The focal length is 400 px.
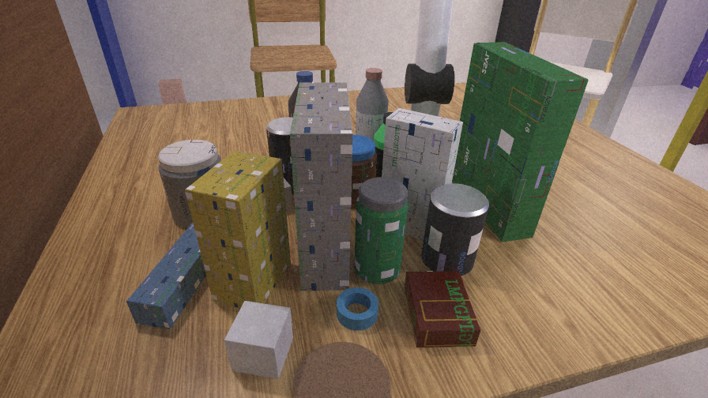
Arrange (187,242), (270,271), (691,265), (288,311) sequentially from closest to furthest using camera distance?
(288,311) < (270,271) < (187,242) < (691,265)

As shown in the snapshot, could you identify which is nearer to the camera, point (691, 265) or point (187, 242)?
point (187, 242)

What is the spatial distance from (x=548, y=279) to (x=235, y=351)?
415 mm

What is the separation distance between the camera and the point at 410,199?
586mm

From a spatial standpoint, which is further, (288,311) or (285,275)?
(285,275)

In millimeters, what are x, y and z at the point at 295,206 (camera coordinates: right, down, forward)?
(-65, 8, 446)

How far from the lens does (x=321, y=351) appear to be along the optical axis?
444mm

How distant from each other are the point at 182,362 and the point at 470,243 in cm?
36.4

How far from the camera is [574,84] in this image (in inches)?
19.05

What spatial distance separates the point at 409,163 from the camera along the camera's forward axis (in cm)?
55.6

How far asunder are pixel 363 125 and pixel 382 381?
1.545 ft

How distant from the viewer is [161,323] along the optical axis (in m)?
0.463

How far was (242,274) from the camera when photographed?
45.7cm

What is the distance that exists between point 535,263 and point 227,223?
16.83 inches

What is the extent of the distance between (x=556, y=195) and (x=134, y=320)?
2.266 ft

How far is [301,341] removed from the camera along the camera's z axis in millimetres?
458

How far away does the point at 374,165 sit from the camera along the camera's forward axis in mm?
650

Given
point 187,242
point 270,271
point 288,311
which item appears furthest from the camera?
point 187,242

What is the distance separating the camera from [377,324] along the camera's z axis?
0.480 meters

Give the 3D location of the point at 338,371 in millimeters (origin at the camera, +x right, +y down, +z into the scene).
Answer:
(-16, 182, 424)

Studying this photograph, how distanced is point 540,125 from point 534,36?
76.53 inches

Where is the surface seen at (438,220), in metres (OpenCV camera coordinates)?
(0.107, 0.027, 0.506)
